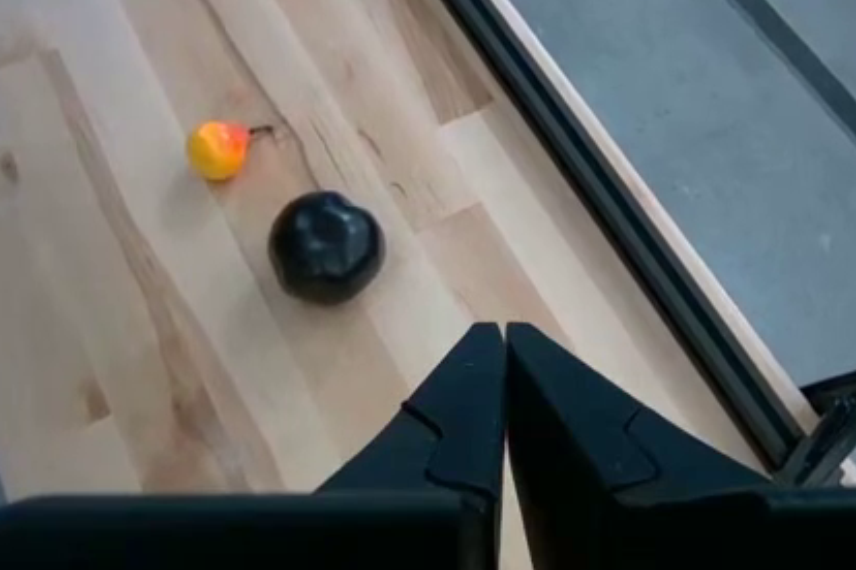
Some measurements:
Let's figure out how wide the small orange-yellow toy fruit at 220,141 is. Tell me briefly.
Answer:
roughly 31 millimetres
